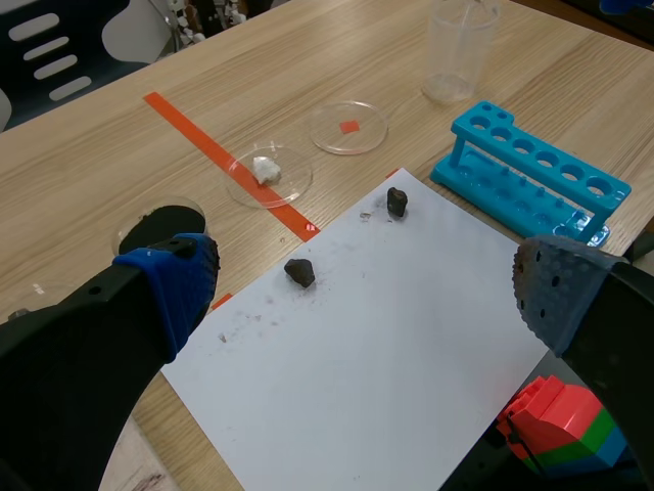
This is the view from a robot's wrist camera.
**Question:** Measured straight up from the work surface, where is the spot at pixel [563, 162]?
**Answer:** approx. 0.073 m

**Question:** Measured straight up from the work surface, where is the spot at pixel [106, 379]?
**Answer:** approx. 0.225 m

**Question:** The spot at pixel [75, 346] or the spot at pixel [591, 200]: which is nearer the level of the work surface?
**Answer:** the spot at pixel [591, 200]

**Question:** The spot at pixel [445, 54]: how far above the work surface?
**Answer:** approx. 0.060 m

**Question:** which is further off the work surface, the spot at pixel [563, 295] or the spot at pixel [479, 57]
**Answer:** the spot at pixel [563, 295]

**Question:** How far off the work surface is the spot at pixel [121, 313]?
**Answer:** approx. 0.230 m

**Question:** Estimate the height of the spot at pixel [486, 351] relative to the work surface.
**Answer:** approx. 0.000 m

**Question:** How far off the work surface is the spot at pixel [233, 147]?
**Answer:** approx. 0.000 m

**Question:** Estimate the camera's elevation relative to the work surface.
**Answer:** approx. 0.303 m

